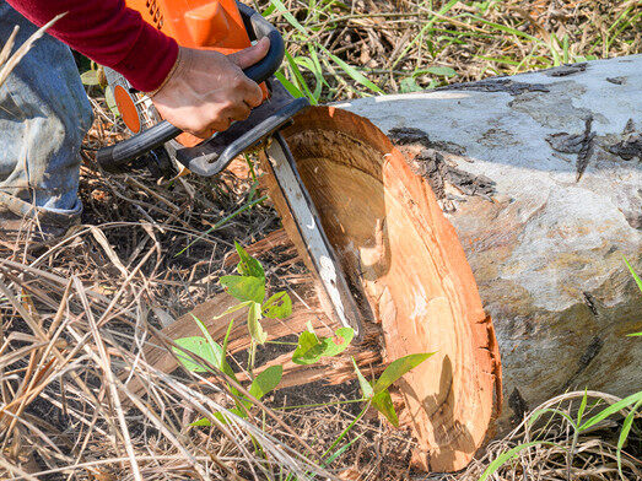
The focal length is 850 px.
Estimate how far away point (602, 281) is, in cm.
82.2
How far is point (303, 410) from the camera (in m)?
1.10
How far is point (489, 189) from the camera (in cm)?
84.5
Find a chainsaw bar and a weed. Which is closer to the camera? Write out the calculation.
Chainsaw bar: pixel (313, 234), depth ≈ 106.0 cm
Weed: pixel (302, 354), depth ≈ 93.3 cm
Depths: 93.3 < 106.0
Closer: weed
